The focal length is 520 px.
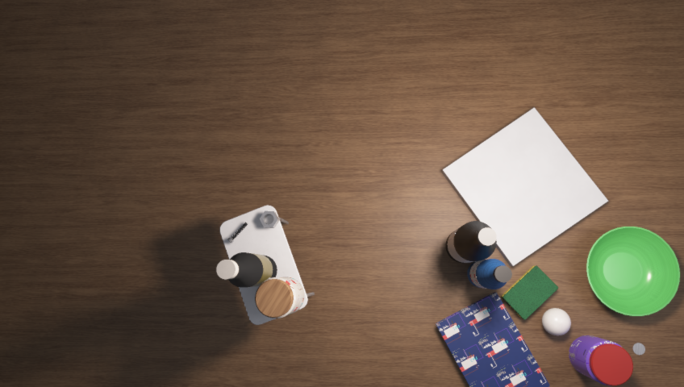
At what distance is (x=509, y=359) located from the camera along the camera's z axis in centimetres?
109.5

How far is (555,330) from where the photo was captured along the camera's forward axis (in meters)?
1.070

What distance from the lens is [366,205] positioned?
119.6 centimetres

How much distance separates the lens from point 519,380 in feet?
3.564

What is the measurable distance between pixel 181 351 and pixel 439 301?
0.597 metres

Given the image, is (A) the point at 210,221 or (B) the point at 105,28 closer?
(A) the point at 210,221

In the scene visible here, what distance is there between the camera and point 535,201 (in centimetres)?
113.2

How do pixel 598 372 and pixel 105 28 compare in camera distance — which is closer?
pixel 598 372

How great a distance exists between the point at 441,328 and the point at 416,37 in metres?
0.683

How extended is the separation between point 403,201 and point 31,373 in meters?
0.957

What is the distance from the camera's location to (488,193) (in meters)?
1.144

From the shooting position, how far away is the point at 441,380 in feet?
3.683

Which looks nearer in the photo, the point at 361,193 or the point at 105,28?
the point at 361,193

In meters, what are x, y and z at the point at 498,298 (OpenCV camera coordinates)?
(0.337, 0.227, 1.115)

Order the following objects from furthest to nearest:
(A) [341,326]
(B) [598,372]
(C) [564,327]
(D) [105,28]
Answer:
(D) [105,28] > (A) [341,326] > (C) [564,327] > (B) [598,372]

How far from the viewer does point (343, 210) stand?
1200 mm

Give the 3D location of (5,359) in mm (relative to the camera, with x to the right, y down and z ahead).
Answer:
(-795, 391, 1219)

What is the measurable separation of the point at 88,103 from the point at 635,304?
135.5 centimetres

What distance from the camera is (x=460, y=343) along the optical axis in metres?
1.108

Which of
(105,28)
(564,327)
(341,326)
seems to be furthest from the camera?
(105,28)

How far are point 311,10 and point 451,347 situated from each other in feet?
2.826

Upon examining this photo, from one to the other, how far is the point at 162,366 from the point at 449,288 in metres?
0.677

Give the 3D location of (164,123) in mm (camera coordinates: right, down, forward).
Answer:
(-439, -172, 1274)
